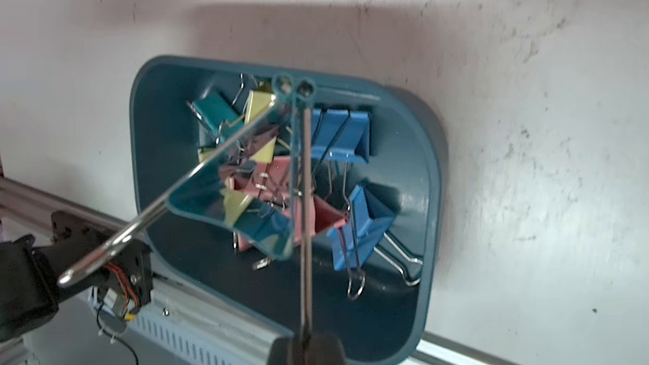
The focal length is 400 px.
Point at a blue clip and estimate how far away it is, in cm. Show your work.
Position in the image: (340, 127)
Opposite edges: (341, 109), (341, 161)
Apparent size = 161 − 109 = 52 px
Physical size ≈ 3.4 cm
Depth = focal length × physical size / apparent size = 400 × 3.4 / 52 = 26.2 cm
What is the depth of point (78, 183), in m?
0.507
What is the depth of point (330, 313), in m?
0.275
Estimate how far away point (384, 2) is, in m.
0.261
